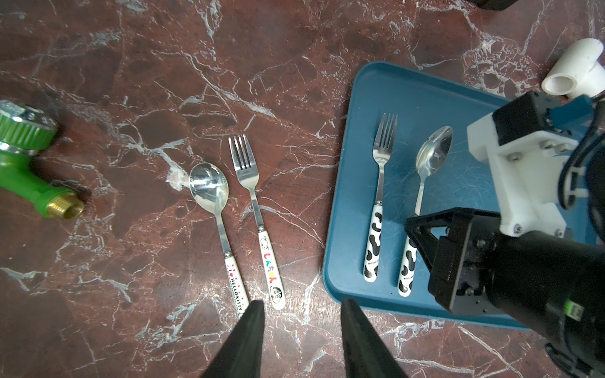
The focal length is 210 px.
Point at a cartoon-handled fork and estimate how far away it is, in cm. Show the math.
Location: (249, 176)
Edge pixels: (237, 135), (283, 306)
Size in the image = √((283 - 237)² + (306 - 135)²) = 177 px
True size ≈ 18.3 cm
Distance = focal length × true size / size in the image = 210 × 18.3 / 177 = 21.7 cm
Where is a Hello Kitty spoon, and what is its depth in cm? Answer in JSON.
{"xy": [210, 190], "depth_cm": 21.2}
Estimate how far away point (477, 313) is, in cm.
14.9
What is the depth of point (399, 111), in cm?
26.1
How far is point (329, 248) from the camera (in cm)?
24.4
